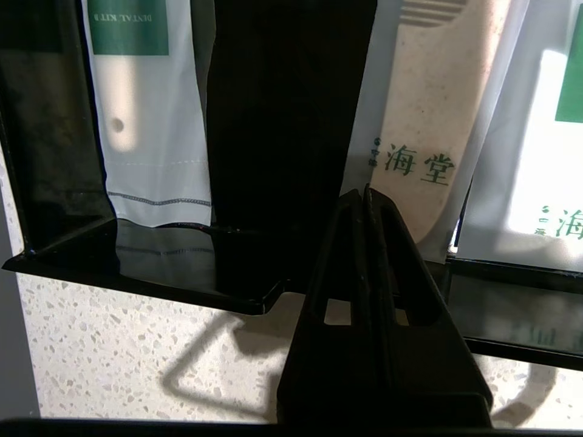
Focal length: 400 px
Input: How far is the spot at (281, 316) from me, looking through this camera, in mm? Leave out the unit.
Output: 161
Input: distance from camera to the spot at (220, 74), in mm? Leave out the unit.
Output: 137
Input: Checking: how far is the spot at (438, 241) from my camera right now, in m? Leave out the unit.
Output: 0.123
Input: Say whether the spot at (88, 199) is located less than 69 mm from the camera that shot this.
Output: no
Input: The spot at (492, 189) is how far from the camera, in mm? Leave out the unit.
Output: 114
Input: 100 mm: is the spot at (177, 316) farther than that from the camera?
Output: yes
